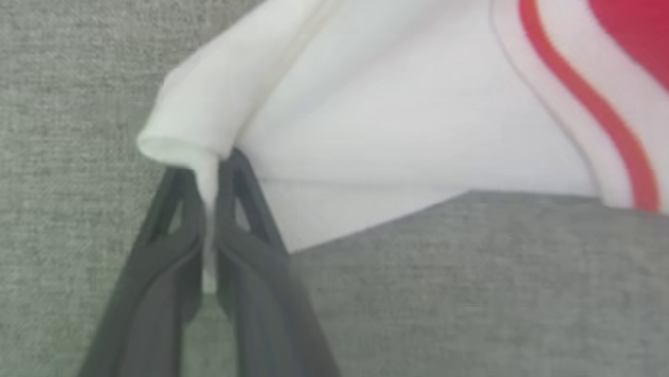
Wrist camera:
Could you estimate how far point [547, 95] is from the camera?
I'd estimate 11.0 cm.
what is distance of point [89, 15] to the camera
It's about 9.8 cm away.
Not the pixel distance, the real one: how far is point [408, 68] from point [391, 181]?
Estimated: 2.2 cm.
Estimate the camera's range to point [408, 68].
10.4 cm or so.
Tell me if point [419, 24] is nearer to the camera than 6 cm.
No
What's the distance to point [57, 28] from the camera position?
That's 9.7 cm.
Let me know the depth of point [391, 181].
Roughly 10.7 cm from the viewpoint.
